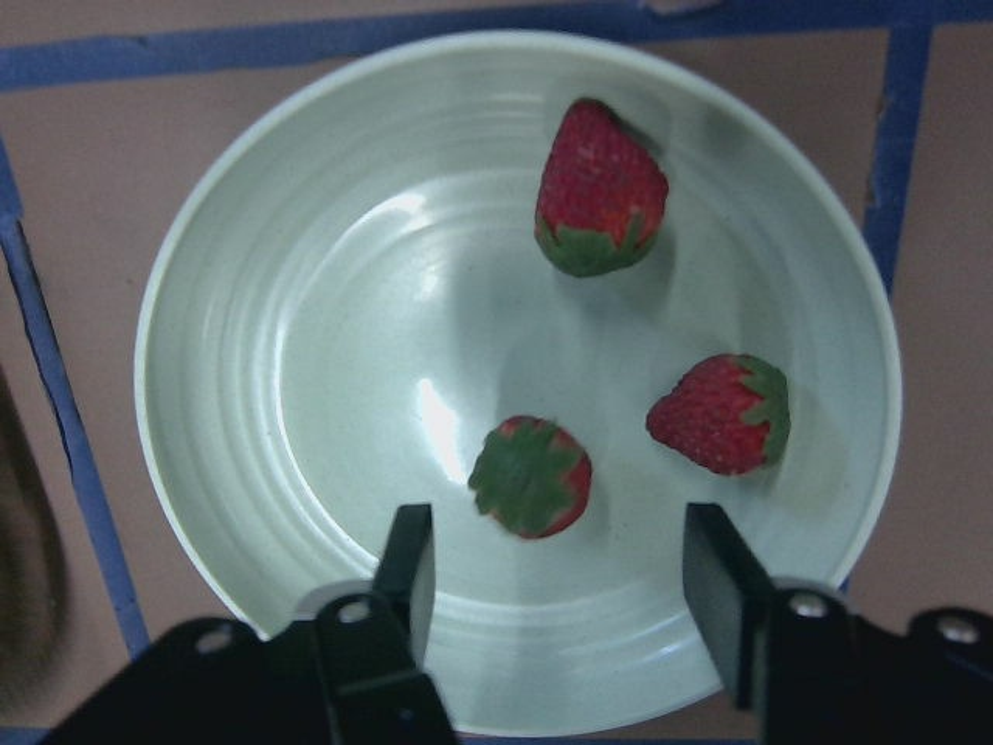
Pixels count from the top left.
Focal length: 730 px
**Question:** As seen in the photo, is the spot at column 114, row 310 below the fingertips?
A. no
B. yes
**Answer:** A. no

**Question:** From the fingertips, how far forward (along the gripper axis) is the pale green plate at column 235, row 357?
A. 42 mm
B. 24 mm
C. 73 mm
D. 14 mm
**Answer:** A. 42 mm

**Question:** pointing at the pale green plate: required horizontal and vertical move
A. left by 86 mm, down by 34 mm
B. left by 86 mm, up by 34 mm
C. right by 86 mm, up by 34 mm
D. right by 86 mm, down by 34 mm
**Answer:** B. left by 86 mm, up by 34 mm

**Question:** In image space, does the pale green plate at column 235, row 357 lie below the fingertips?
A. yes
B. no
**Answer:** B. no

